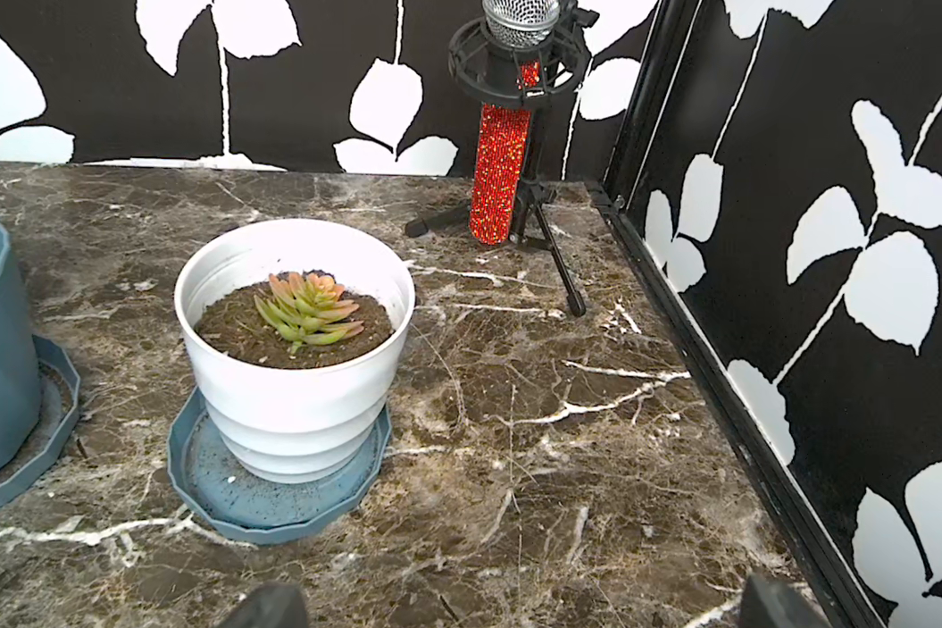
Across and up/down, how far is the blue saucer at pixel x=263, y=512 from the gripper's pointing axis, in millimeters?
155 left and 204 down
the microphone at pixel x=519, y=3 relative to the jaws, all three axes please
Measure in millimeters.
0 right, 53 up and 362 forward
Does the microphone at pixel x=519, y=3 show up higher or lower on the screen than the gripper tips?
higher
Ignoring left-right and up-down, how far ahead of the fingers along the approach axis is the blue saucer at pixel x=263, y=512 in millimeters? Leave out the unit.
202
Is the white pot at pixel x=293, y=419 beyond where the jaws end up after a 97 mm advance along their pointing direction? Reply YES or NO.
YES
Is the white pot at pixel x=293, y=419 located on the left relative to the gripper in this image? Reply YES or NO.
YES
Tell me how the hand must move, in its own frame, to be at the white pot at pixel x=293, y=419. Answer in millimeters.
121 left, 127 down and 190 forward
